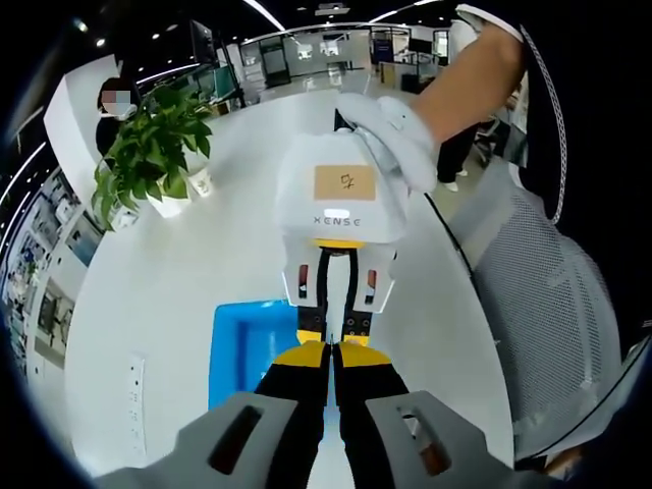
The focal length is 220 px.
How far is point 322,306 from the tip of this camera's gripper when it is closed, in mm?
51

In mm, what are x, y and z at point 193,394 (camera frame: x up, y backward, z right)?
(-217, -210, -200)

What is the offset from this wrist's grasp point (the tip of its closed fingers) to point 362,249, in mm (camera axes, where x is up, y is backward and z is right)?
(56, -39, 20)

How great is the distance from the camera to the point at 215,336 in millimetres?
221

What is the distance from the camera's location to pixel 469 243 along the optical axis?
32.2 cm

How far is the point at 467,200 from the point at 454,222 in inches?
1.96

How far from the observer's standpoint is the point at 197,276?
0.346 m

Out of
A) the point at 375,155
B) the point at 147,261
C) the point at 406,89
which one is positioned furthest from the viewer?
the point at 406,89

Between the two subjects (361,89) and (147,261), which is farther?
(361,89)

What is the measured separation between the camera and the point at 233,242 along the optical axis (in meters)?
0.386

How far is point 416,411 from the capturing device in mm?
48

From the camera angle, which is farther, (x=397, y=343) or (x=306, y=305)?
(x=397, y=343)

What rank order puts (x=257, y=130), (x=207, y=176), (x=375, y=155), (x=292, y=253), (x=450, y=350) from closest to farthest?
(x=375, y=155) → (x=292, y=253) → (x=450, y=350) → (x=207, y=176) → (x=257, y=130)

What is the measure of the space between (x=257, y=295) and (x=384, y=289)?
8.66 inches

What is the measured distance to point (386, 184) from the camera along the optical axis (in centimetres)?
9.1

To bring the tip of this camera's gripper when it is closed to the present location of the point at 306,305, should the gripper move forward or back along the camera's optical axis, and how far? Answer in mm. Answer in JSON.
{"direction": "forward", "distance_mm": 49}

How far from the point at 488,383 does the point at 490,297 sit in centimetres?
14.0

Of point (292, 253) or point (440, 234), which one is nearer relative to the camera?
point (292, 253)

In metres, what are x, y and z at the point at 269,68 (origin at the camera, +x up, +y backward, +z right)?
(4.594, -4.002, -1.571)

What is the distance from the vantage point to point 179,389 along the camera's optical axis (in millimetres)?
212

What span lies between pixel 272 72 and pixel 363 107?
6.173 m

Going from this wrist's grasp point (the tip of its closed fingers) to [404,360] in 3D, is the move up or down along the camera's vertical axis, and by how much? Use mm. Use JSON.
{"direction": "down", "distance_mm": 81}

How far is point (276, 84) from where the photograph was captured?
14.067ft

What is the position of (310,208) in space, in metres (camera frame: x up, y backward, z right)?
(0.016, -0.089, -0.008)

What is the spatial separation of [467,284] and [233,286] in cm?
36.8

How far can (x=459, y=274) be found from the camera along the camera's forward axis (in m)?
0.286

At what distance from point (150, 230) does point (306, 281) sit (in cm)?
60.1
